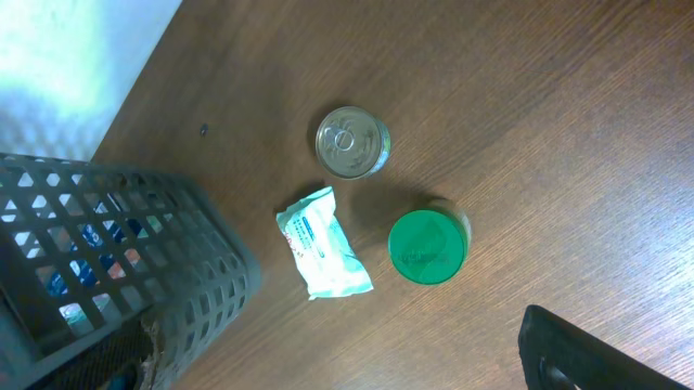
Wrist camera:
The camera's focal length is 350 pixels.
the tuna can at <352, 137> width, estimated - 8 cm.
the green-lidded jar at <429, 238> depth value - 30 cm.
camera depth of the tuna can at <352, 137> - 37 cm.
